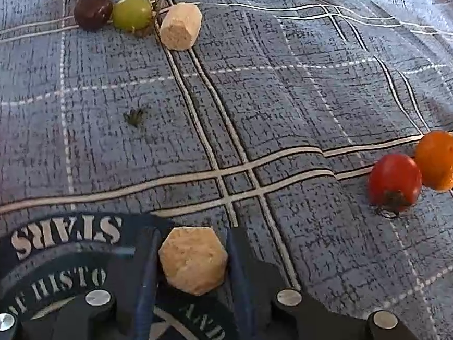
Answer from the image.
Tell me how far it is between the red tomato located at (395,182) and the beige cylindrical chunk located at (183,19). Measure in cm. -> Between the red tomato located at (395,182) and the beige cylindrical chunk located at (183,19), the distance is 15.3 centimeters.
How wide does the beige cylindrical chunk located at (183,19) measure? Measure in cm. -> To grasp the beige cylindrical chunk located at (183,19), the gripper must open about 2.4 centimeters.
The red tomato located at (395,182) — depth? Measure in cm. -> The z-distance from the camera to the red tomato located at (395,182) is 13.2 centimeters.
